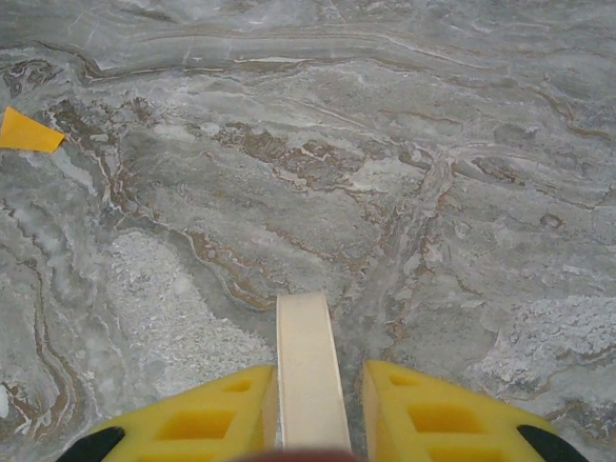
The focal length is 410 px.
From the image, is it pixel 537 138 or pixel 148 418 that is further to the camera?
pixel 537 138

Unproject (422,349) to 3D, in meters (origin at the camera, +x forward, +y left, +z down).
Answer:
(0.248, -0.069, 0.072)

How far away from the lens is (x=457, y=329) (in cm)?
25.2

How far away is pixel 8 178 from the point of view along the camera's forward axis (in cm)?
32.9

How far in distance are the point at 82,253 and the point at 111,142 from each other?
0.328 ft

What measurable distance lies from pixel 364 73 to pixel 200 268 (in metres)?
0.219

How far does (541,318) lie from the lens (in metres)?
0.252

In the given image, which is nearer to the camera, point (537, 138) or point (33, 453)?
point (33, 453)

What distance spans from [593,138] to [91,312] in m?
0.387

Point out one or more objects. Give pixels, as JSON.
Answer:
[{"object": "cream strip", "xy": [308, 353]}]

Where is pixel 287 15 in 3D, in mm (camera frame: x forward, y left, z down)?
(400, 20, -212)

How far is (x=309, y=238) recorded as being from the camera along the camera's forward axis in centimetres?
28.7

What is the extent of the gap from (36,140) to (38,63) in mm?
100

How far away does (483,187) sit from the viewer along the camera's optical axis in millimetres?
297

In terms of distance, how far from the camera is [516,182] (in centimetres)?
29.7

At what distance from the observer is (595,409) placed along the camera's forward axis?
22.7 cm

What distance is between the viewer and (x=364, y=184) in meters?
0.305

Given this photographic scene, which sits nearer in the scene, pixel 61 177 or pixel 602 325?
pixel 602 325
